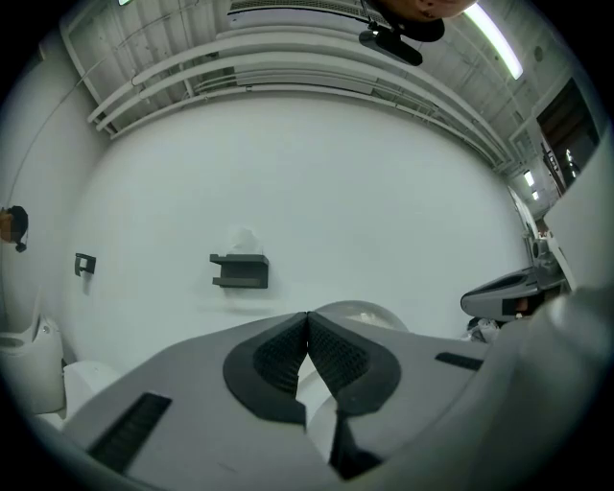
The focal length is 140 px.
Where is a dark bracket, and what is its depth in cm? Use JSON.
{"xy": [238, 270], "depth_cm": 45.0}
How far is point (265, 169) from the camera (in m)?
0.616
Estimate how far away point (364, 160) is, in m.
0.696
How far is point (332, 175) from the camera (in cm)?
63.5
